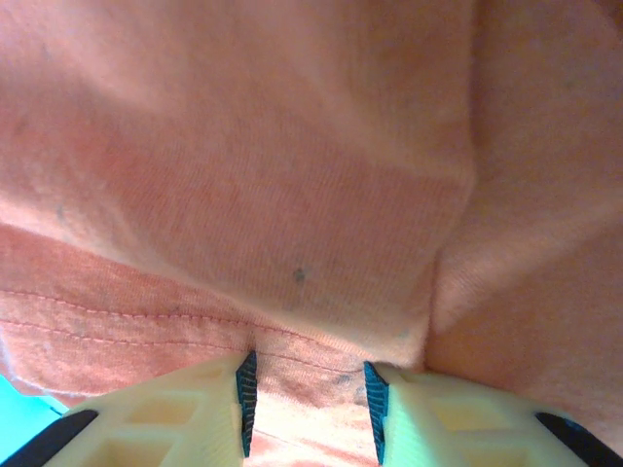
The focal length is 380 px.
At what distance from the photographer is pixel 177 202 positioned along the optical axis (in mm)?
79

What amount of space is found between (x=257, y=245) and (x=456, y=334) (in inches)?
1.80

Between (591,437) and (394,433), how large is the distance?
33mm

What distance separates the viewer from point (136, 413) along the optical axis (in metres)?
0.07

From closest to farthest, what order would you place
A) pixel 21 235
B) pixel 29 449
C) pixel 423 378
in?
1. pixel 29 449
2. pixel 423 378
3. pixel 21 235

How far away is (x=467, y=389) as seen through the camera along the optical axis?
0.234 feet

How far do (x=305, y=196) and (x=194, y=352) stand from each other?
5.1 centimetres

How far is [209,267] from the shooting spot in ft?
0.27

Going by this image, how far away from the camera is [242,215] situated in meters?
0.08

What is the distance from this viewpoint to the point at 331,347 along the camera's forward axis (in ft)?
0.29

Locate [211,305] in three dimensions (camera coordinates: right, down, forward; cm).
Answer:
(-2.3, 1.7, 9.1)

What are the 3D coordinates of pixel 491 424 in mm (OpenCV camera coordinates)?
(30, 32, 62)

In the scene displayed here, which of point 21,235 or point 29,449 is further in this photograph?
point 21,235

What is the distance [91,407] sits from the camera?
64mm

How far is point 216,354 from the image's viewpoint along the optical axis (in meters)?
0.10

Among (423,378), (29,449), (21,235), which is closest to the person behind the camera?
(29,449)

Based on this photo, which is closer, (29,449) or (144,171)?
(29,449)

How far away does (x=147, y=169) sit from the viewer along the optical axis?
0.08 meters

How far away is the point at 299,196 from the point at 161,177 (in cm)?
2.9

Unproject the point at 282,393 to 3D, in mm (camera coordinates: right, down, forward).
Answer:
(-7, 41, 97)

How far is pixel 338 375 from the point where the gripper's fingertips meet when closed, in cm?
0.6

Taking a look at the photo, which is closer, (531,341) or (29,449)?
(29,449)

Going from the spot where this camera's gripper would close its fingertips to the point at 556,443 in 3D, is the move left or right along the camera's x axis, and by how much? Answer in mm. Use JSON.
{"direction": "right", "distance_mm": 35}

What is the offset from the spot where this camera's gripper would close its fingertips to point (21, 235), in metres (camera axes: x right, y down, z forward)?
(-0.075, -0.033, 0.003)

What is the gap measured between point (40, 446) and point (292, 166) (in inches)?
2.29

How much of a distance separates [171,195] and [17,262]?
56 mm
